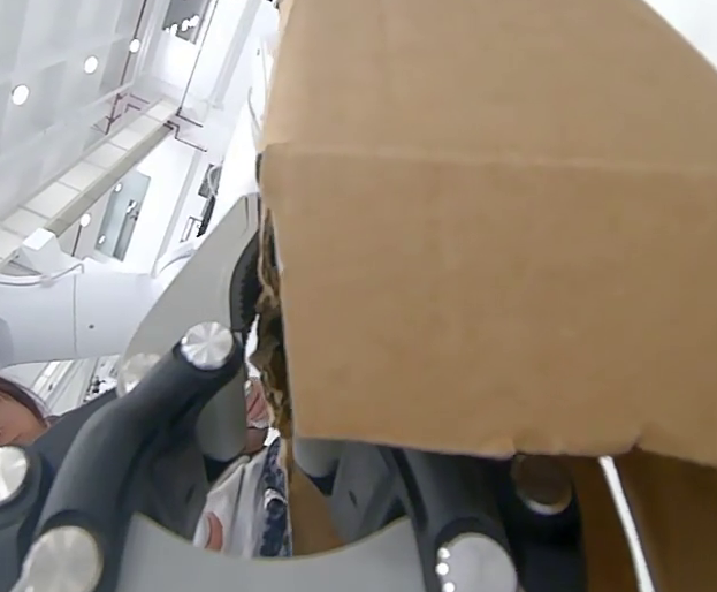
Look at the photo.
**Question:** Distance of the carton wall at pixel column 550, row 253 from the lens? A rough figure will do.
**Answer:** About 3 in.

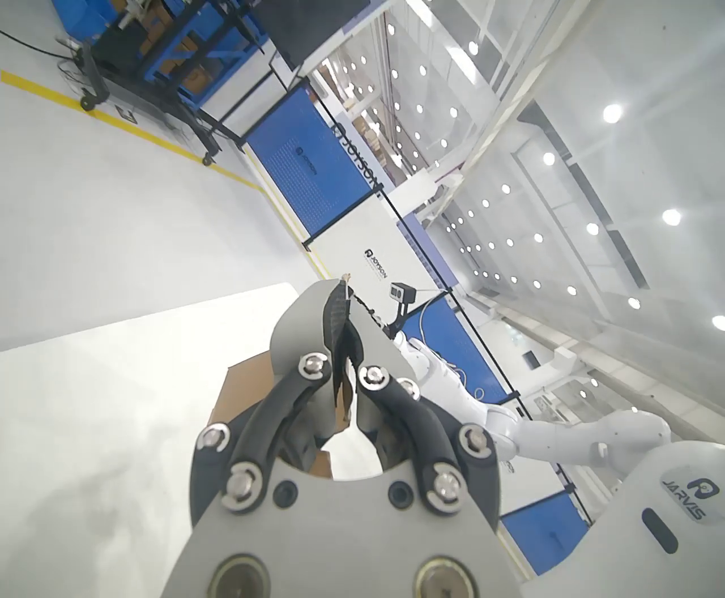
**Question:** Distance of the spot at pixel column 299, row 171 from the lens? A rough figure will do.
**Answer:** About 125 in.

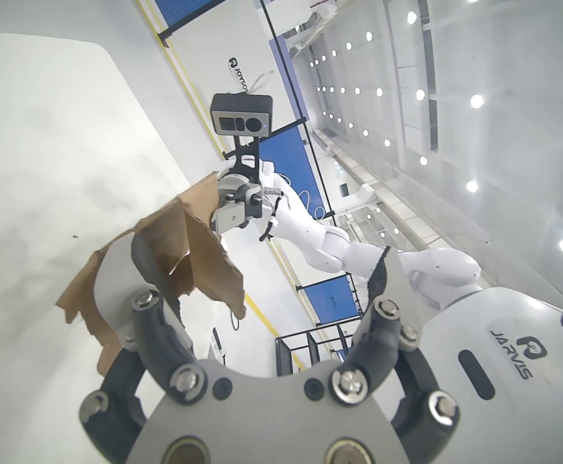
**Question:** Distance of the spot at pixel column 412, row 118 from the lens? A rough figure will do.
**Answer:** About 186 in.

